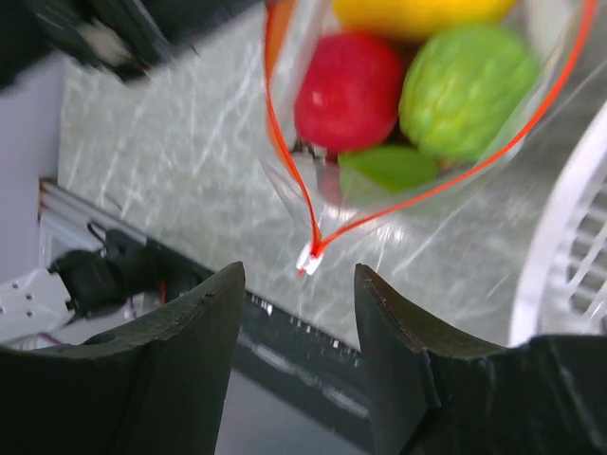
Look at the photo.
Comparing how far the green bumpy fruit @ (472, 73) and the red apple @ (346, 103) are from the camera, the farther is the red apple.
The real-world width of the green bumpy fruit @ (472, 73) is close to 5.9 centimeters.
